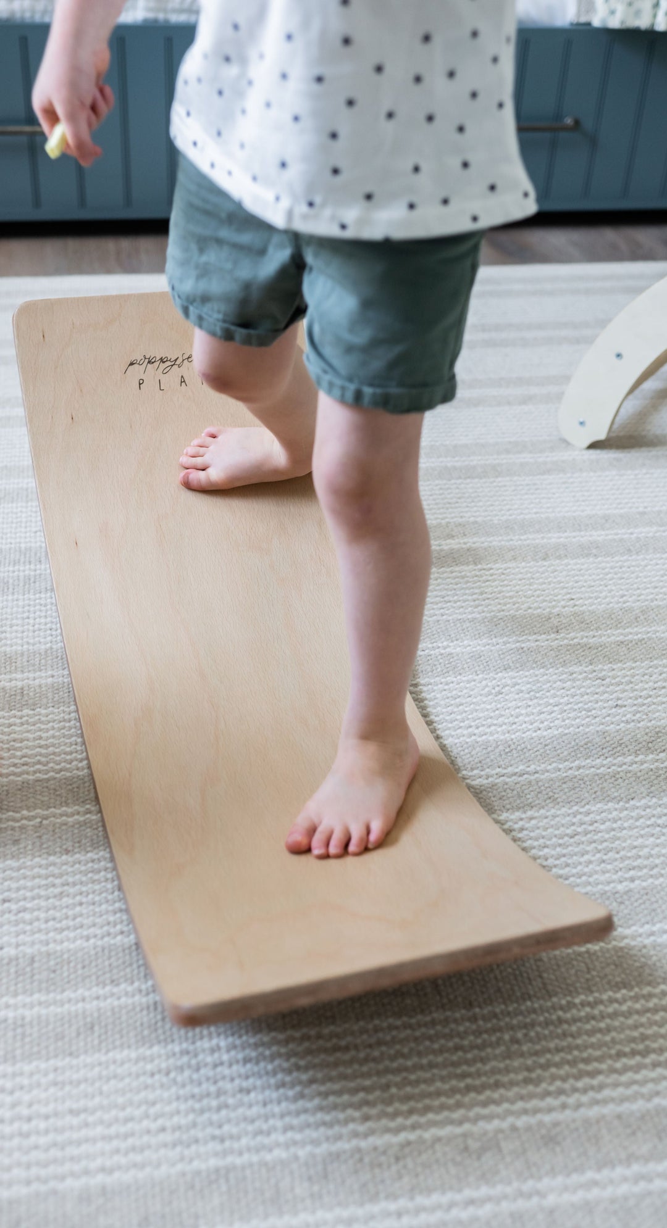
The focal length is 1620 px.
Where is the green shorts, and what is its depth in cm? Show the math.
Location: (334, 294)
Opposite edges: (170, 237), (459, 348)
Apparent size = sqrt((459 - 170)^2 + (348 - 237)^2) = 310 px
Physical size: about 20.8 cm
Depth = focal length * physical size / apparent size = 1620 * 20.8 / 310 = 108.7 cm
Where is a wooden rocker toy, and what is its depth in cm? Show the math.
Location: (236, 700)
Opposite edges: (34, 302), (383, 985)
Apparent size = sqrt((383 - 34)^2 + (985 - 302)^2) = 767 px
Physical size: about 63.6 cm
Depth = focal length * physical size / apparent size = 1620 * 63.6 / 767 = 134.3 cm
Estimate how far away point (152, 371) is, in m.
1.779
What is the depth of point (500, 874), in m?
1.159
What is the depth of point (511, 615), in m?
1.558
